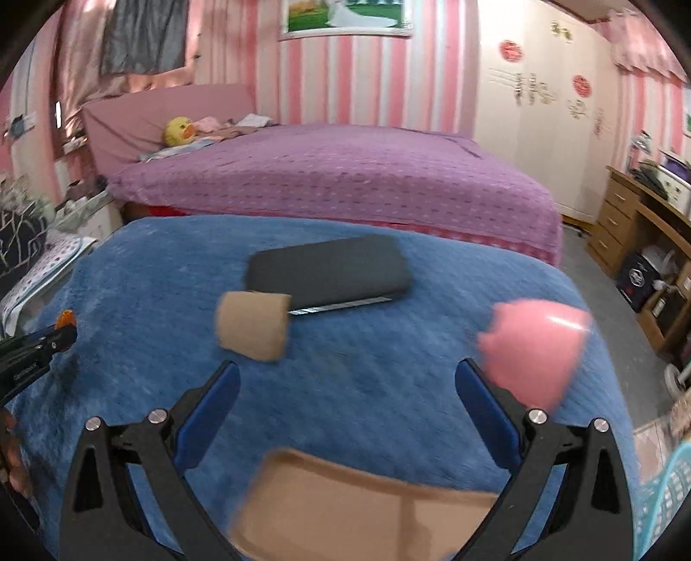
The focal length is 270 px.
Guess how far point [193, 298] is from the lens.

23.9 cm.

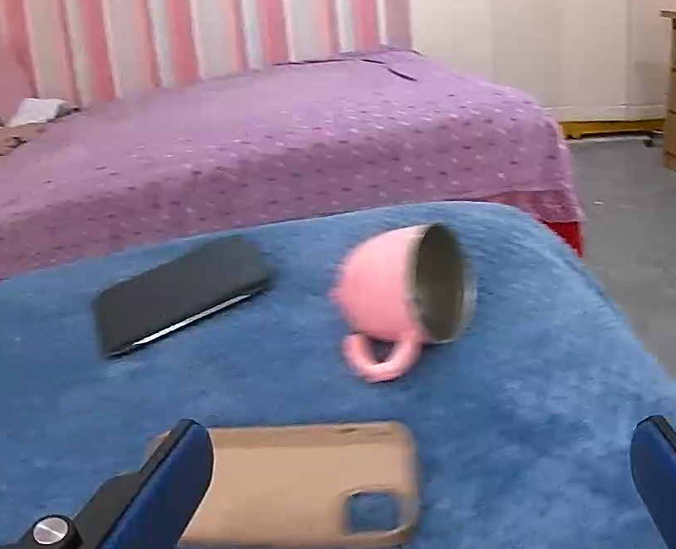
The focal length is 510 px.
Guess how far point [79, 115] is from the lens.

235.3 cm.

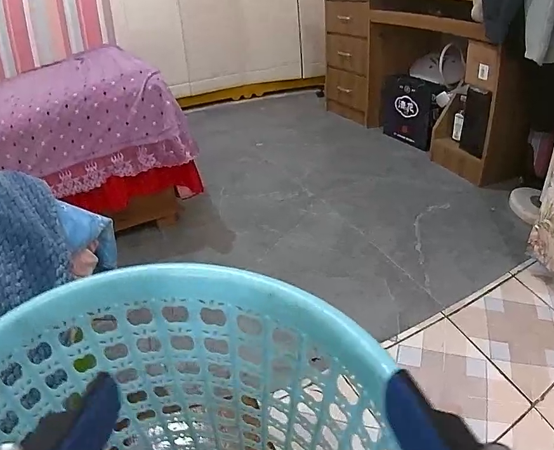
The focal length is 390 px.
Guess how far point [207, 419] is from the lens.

27.1 cm.

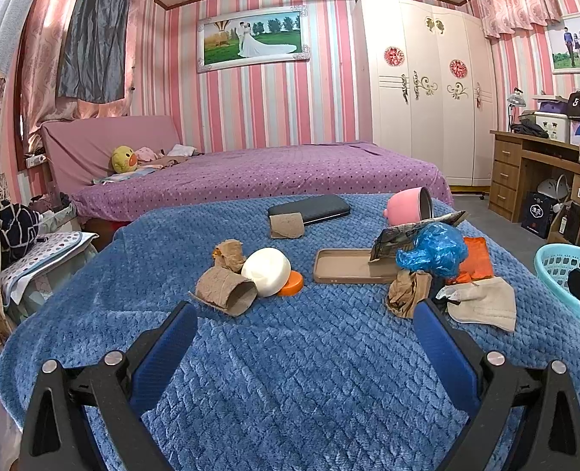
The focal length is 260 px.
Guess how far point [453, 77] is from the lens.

200.6 cm.

